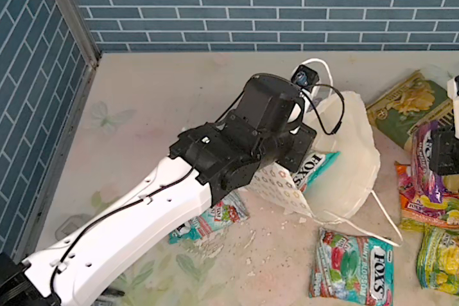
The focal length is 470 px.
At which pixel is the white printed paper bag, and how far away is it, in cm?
(343, 195), 88.1 cm
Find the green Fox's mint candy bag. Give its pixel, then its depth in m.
(232, 211), 0.927 m
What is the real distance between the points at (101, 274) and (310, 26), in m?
0.872
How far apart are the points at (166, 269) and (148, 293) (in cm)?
5.0
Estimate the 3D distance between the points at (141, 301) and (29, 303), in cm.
41.4
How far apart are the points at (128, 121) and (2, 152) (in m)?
0.266
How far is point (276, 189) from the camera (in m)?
0.796
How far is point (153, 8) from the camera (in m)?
1.154
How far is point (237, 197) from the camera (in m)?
0.958
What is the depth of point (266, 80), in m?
0.587
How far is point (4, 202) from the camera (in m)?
0.907
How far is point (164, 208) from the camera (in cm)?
48.3
